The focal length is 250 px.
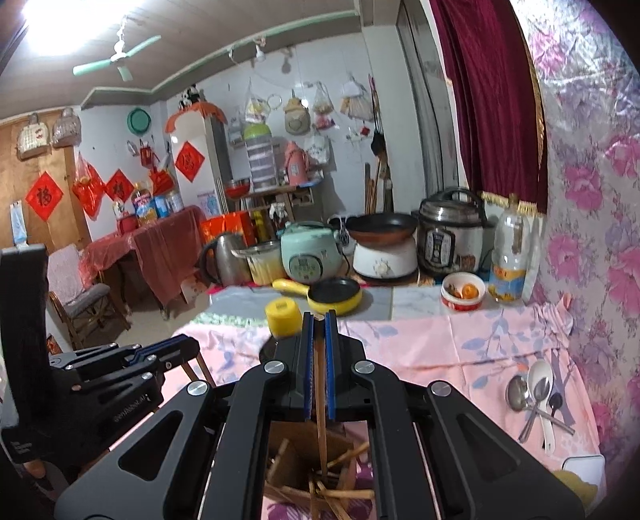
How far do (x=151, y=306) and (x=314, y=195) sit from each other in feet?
6.219

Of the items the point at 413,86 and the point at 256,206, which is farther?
the point at 256,206

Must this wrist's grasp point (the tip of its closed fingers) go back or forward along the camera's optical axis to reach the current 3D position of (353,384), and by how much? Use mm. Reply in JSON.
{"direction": "back", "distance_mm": 55}

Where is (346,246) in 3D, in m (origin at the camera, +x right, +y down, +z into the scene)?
(0.091, -0.035, 0.882)

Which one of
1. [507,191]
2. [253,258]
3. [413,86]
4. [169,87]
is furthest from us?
[169,87]

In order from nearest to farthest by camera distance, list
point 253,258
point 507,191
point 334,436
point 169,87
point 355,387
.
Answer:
point 355,387 < point 334,436 < point 507,191 < point 253,258 < point 169,87

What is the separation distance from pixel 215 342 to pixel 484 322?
658mm

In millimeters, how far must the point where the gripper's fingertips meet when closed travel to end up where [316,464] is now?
225

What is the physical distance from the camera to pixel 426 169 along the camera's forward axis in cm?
189.9

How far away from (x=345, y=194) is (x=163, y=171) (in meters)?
2.164

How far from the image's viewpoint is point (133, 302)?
191.9cm

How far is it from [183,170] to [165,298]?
1.382 metres

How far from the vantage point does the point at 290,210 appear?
2.010 metres

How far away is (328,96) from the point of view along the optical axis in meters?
1.958

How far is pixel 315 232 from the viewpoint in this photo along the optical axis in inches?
32.96

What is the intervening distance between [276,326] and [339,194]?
7.294 ft

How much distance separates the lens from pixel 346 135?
209.2 cm

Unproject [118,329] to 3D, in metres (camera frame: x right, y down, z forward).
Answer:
(-1.830, 0.660, 1.588)

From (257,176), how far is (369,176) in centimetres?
102.5

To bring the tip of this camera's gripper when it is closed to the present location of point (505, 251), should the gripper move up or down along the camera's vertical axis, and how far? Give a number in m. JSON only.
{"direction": "up", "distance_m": 0.047}

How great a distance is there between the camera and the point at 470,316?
0.479 m

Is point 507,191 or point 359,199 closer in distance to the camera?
point 507,191

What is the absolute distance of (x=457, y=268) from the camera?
702 millimetres

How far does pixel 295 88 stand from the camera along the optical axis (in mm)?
1983

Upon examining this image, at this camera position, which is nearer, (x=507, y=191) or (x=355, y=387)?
(x=355, y=387)

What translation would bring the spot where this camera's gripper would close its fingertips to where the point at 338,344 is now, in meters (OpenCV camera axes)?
(0.006, -0.002, -0.037)

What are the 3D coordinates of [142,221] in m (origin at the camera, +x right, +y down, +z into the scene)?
(-1.310, -0.256, 1.452)
